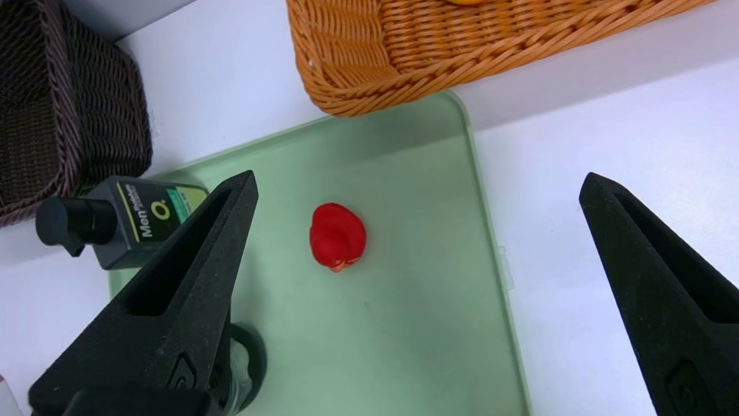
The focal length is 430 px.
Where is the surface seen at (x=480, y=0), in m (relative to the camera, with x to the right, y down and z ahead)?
(0.079, -0.147, 0.300)

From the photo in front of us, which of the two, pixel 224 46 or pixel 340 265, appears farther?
pixel 224 46

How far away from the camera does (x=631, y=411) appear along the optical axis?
0.27 meters

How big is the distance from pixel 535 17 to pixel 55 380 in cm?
32.7

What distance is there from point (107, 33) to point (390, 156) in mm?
341

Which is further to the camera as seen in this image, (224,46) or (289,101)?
(224,46)

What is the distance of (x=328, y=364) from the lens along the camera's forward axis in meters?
0.35

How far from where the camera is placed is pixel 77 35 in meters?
0.38

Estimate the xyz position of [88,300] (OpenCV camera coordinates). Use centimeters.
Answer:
(-30.8, 10.1, 47.4)

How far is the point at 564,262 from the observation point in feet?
0.94

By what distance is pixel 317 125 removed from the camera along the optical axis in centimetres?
36.5

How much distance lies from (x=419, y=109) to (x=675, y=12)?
17.4cm

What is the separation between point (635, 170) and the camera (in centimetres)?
27.3

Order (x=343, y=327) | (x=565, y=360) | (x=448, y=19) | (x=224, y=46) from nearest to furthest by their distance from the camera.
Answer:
(x=565, y=360) → (x=448, y=19) → (x=343, y=327) → (x=224, y=46)

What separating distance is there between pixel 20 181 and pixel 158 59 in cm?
23.8

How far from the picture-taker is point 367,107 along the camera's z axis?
0.841 ft

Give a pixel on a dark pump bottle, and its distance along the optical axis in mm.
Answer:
(153, 219), 330 mm

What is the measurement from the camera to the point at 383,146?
1.127ft
